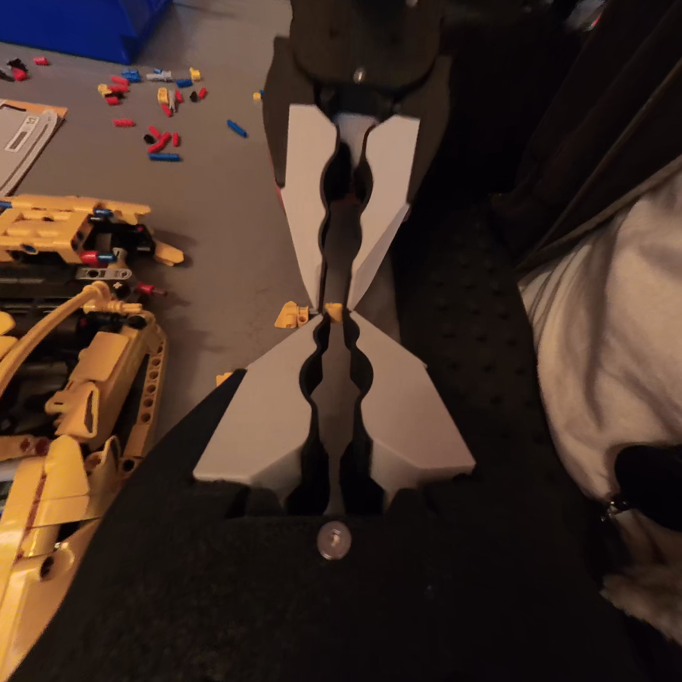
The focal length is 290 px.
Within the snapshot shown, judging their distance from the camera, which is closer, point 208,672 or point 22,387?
point 208,672

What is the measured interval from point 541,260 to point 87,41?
1.560 ft

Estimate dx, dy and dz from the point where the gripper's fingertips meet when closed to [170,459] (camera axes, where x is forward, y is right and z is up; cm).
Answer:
(-8.6, -4.0, -4.2)

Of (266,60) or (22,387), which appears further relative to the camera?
(266,60)

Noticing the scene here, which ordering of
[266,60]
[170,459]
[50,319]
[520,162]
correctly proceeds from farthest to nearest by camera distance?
1. [266,60]
2. [520,162]
3. [50,319]
4. [170,459]

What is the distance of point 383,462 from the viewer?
69 millimetres

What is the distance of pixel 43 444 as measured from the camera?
115 millimetres

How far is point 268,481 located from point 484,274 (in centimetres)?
22.0

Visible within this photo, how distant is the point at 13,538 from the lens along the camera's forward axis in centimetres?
9.5

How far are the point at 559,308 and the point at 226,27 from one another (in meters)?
0.525

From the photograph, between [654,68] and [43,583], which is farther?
[654,68]

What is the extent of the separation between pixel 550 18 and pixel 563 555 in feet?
1.005

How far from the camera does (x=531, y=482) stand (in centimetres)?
6.3

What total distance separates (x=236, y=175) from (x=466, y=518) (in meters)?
0.296

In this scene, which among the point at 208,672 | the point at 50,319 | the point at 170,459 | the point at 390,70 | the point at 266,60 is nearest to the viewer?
the point at 208,672

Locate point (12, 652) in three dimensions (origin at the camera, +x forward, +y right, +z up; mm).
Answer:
(84, -97, -92)

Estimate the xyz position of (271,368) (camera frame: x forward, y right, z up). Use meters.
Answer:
(0.095, -0.023, -0.009)

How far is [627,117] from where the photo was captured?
0.486 feet

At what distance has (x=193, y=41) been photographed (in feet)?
1.136

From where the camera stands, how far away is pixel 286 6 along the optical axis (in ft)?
1.437

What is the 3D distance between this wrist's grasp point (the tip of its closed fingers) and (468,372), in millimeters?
93

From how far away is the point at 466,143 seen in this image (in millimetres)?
235

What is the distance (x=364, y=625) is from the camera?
41 mm

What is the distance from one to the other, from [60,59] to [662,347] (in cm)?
53.1

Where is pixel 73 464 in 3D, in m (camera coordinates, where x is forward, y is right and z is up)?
(0.107, -0.100, -0.046)

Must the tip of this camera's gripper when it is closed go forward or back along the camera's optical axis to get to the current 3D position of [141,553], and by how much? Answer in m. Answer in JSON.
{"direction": "back", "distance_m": 0.102}

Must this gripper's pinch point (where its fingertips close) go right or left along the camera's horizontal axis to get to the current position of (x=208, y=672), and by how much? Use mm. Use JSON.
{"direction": "left", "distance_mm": 17}
